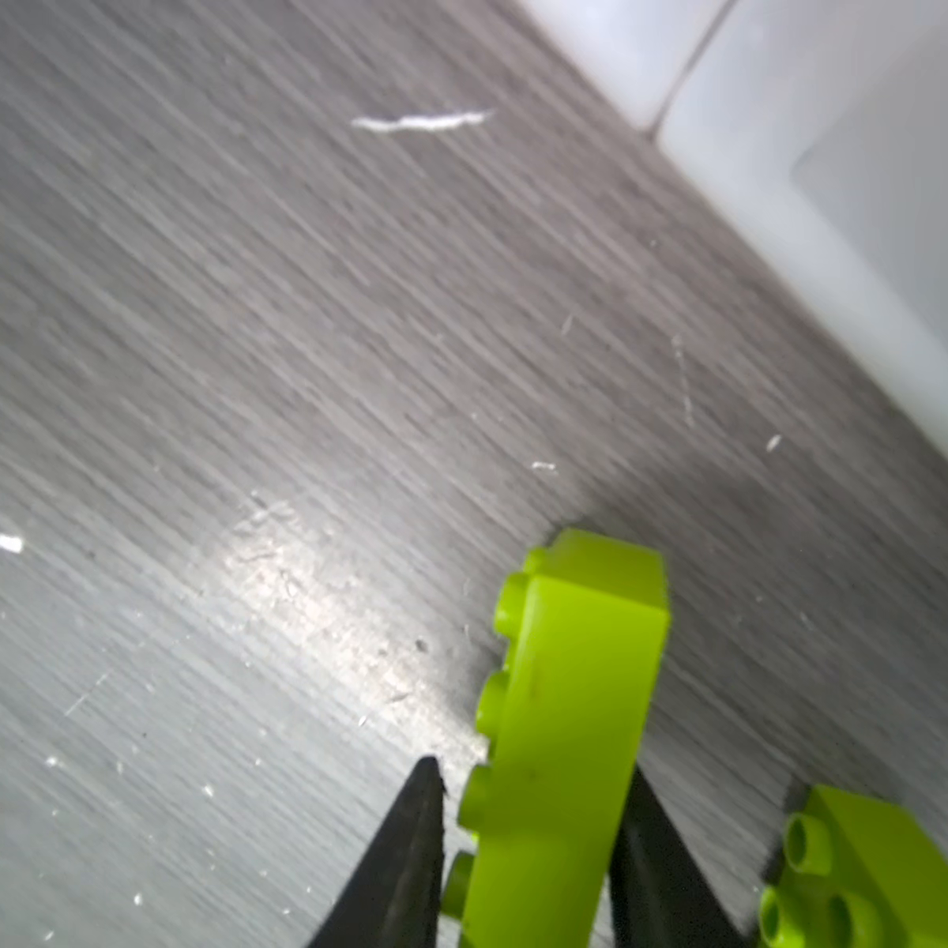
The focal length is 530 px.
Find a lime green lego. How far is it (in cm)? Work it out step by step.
Pixel: (584, 617)
Endpoints: (476, 727), (633, 762)
Apparent size = √((633 − 476)² + (762 − 727)²) = 161 px
Physical size ≈ 2.3 cm
Depth = focal length × physical size ÷ apparent size = 530 × 2.3 ÷ 161 = 7.6 cm
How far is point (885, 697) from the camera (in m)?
0.104
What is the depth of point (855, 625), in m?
0.103
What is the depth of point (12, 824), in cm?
12.3
